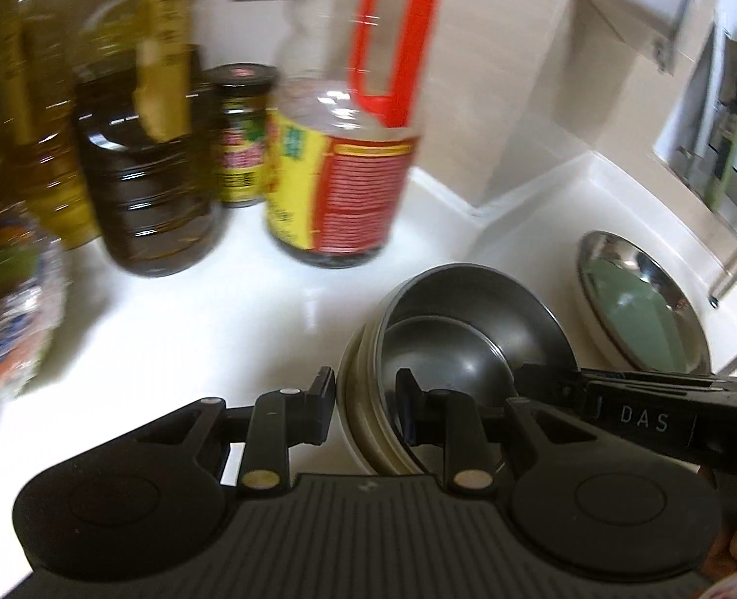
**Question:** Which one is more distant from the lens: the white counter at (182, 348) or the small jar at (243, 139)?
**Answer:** small jar

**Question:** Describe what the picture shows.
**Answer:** A black gripper reaches toward a round metal container on a white counter, with bottles and a dark-lidded jar behind it and a metal-rimmed dish to the right.

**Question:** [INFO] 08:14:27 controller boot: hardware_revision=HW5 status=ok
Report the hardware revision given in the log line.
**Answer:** HW5

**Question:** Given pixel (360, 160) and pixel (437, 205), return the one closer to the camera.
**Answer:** pixel (360, 160)

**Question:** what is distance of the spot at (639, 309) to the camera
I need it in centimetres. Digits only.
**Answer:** 34.0

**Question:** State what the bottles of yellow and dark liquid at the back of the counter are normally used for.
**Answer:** Holding and pouring liquids

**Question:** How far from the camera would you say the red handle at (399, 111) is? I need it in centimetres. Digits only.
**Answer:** 19.5

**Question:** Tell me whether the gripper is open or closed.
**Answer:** Open

